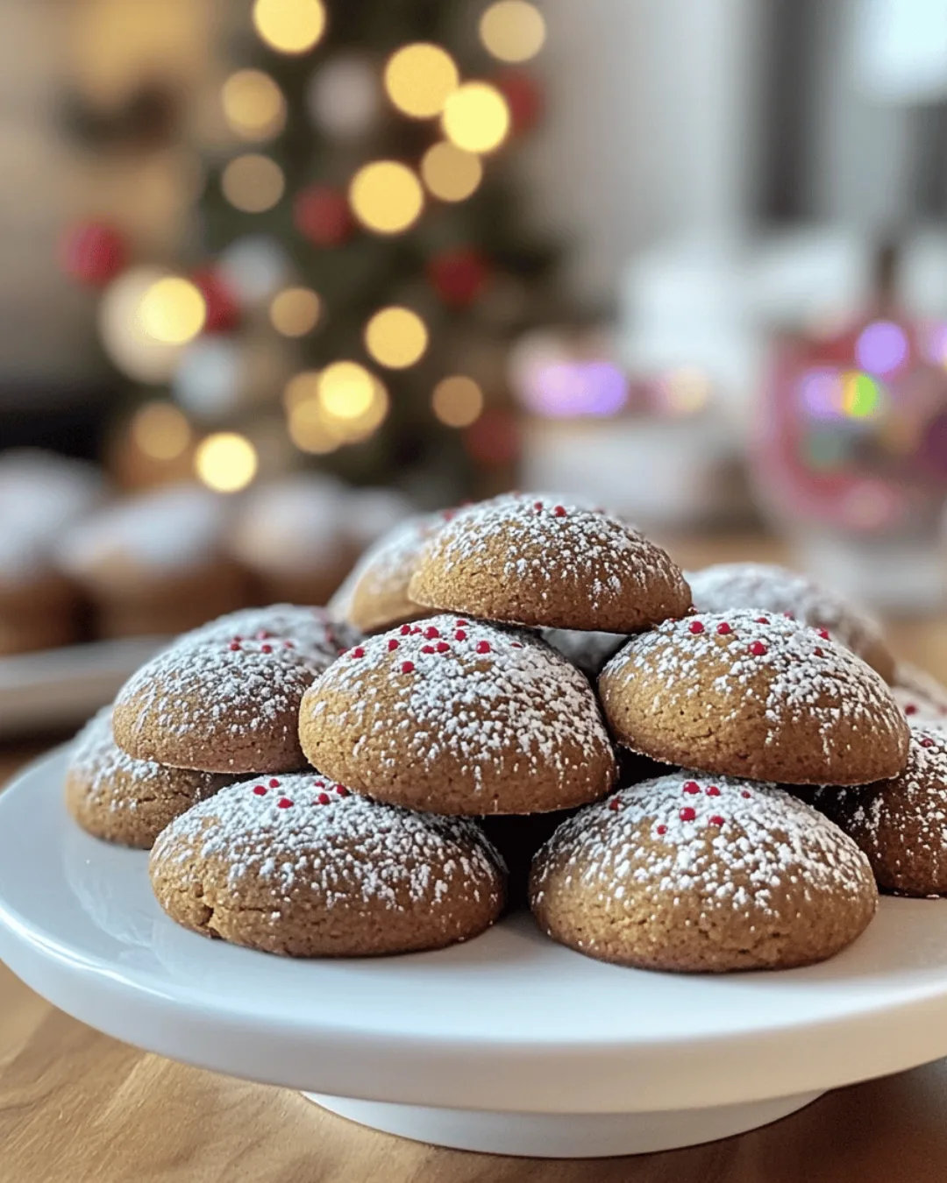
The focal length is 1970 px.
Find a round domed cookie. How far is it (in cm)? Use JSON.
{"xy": [323, 872], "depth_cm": 35.5}
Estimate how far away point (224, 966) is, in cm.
34.7
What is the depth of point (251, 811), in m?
0.370
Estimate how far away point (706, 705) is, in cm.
36.7
